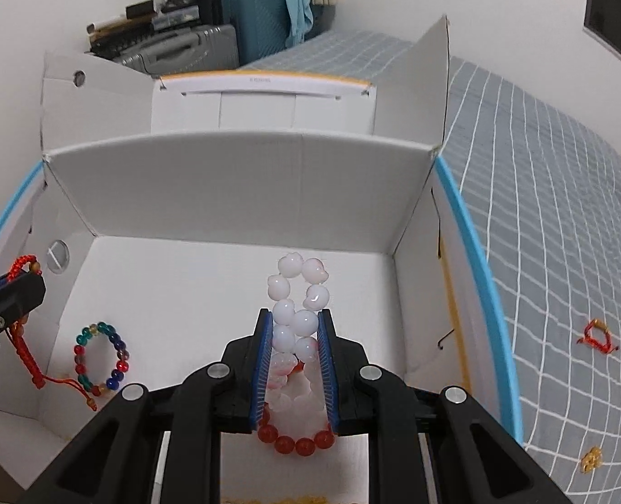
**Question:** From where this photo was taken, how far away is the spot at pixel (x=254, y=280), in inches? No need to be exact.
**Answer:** 9 in

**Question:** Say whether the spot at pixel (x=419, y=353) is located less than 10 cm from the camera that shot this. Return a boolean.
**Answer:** false

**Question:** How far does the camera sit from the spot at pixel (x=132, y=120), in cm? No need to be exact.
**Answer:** 30 cm

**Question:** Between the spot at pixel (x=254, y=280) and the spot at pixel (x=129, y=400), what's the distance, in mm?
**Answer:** 178 mm

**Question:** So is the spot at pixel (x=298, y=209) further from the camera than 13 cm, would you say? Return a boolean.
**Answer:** true

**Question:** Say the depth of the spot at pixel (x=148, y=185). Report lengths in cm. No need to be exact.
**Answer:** 19 cm

